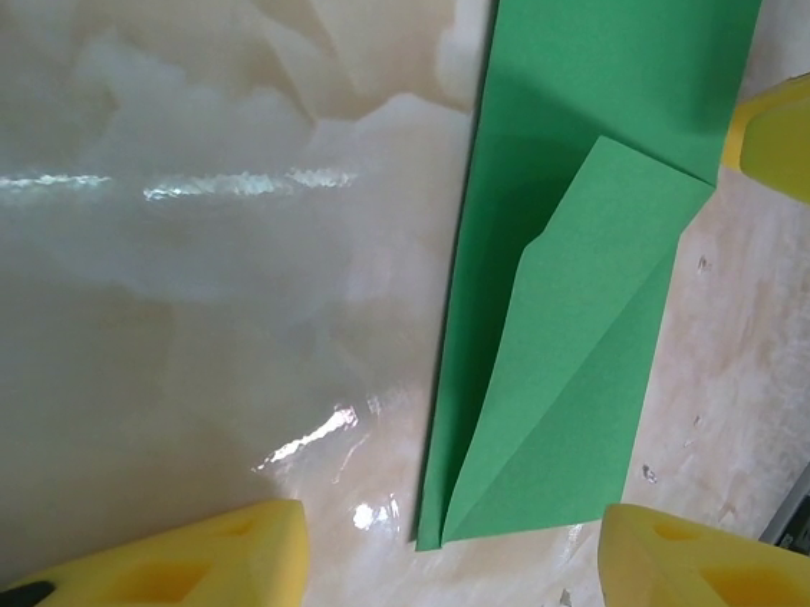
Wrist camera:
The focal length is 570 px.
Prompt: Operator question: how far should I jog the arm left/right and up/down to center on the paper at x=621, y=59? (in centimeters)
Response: Lining up the fingers on the paper means moving them 3.9 centimeters to the right and 6.9 centimeters up.

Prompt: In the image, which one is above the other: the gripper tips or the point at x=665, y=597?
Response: The gripper tips appear above the point at x=665, y=597 in the image.

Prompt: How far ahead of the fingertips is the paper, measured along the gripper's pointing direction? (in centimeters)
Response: The forward offset of the paper from the gripper's fingertips along the tool axis is 7.8 centimeters.

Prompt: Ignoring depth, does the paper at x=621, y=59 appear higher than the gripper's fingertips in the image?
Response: Yes.

